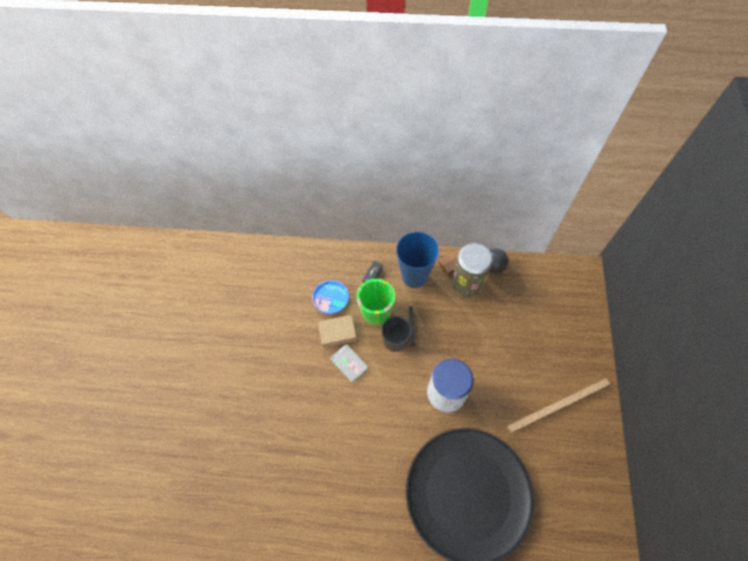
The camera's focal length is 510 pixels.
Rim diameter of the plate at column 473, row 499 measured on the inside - 8.6 inches
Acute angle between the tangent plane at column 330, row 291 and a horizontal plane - 1 degree
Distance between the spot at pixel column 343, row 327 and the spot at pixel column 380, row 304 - 3.9 inches
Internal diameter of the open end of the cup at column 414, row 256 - 3.2 inches
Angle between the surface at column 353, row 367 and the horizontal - 0 degrees
